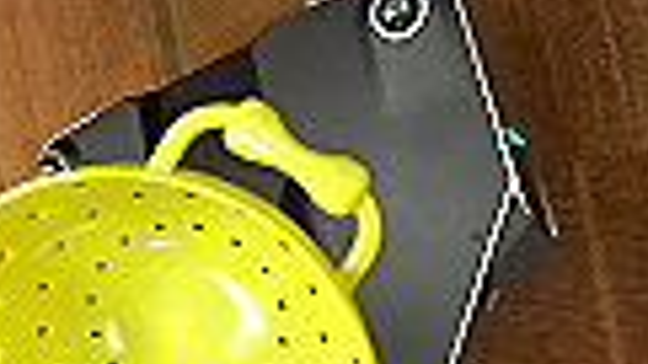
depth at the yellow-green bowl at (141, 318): 0.145 metres
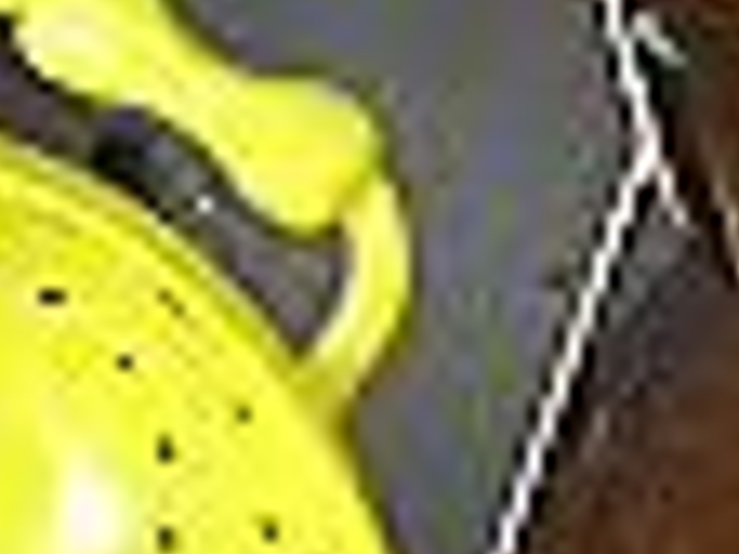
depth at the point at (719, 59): 0.718 metres
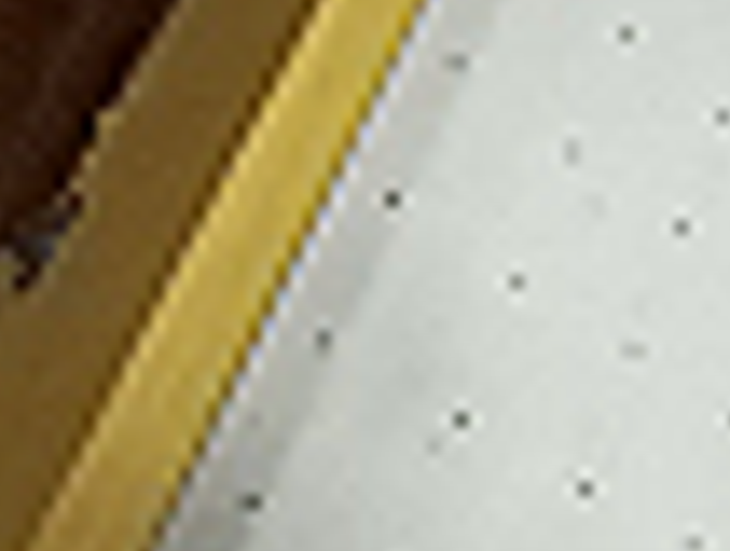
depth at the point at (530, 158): 0.213 metres
